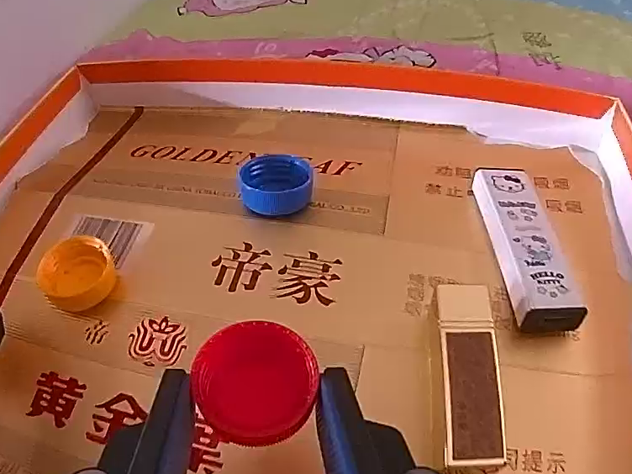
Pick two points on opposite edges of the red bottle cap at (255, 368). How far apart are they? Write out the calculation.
Real span ≈ 3.0 cm
Edge pixels: (252, 320), (260, 446)
Span in pixels = √((260 - 252)² + (446 - 320)²) = 126 px
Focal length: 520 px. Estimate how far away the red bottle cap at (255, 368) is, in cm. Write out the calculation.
Distance from the camera = focal length × real span / span in pixels = 520 × 3.0 / 126 = 12.4 cm
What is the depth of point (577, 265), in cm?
17.7
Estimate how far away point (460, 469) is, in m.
0.12
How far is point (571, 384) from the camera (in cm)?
14.7
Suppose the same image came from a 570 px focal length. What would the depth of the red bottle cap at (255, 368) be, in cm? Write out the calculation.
Distance from the camera = focal length × real span / span in pixels = 570 × 3.0 / 126 = 13.6 cm
